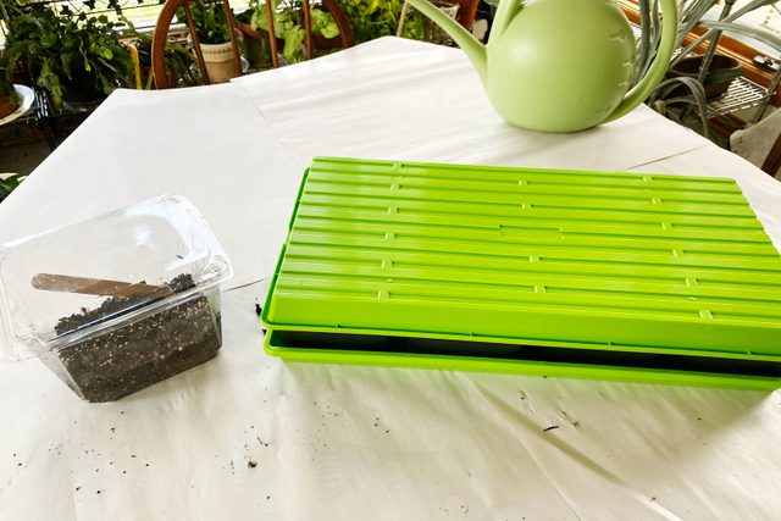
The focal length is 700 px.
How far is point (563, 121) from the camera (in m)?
0.796
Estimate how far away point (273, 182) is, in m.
0.753
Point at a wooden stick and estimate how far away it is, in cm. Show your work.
Position in the image: (92, 286)
Edge pixels: (31, 281), (164, 288)
Size in the image = √((164 − 31)² + (288 − 281)²) = 133 px
True size ≈ 10.5 cm
Distance from the camera = focal length × true size ÷ size in the image = 700 × 10.5 ÷ 133 = 55.3 cm
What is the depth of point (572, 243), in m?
0.601
